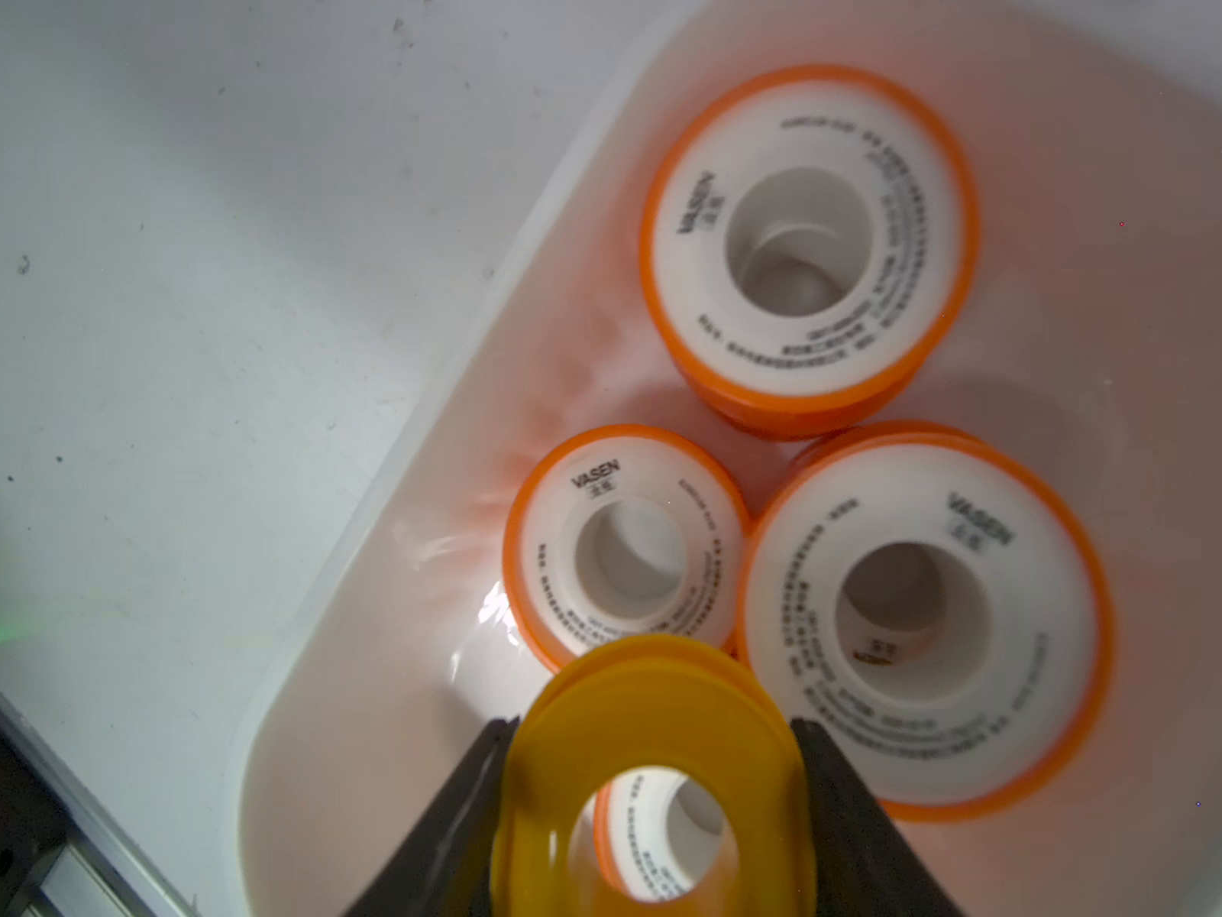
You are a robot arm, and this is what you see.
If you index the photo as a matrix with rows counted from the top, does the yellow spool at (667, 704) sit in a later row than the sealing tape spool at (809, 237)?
yes
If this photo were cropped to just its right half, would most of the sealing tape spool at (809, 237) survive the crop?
yes
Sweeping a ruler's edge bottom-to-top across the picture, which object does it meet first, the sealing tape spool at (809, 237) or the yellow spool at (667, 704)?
the yellow spool
